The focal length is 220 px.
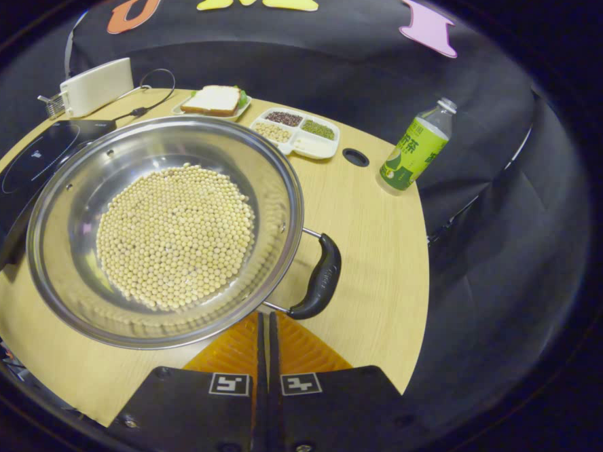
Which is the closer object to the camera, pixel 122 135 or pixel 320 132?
pixel 122 135

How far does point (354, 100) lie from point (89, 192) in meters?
0.648

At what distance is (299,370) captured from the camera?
0.075m

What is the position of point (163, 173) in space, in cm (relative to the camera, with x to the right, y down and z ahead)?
(-15.9, -7.3, 21.5)

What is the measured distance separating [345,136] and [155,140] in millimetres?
380

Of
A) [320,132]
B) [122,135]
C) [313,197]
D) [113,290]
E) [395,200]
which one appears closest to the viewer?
[113,290]

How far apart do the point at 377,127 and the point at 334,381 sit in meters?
0.685

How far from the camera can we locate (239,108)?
38.4cm

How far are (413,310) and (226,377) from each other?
0.253m

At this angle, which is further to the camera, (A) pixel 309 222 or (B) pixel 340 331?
(A) pixel 309 222

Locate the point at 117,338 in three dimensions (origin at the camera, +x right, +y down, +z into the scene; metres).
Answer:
(-0.109, 0.080, 0.081)

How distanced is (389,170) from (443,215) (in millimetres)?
587

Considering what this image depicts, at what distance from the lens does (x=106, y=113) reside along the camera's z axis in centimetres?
31.6

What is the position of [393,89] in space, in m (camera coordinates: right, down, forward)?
(0.277, -0.421, 0.455)

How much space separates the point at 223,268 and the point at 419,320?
250 millimetres

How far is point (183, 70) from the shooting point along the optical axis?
456 millimetres

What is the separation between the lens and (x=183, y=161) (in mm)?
225

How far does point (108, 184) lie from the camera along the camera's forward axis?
176mm

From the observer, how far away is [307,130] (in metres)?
0.393

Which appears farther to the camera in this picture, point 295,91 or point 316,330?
point 295,91

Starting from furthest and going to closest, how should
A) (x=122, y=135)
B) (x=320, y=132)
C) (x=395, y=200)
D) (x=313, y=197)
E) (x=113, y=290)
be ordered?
(x=320, y=132)
(x=395, y=200)
(x=313, y=197)
(x=122, y=135)
(x=113, y=290)

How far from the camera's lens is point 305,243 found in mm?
251

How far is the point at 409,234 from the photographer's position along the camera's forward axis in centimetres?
31.2
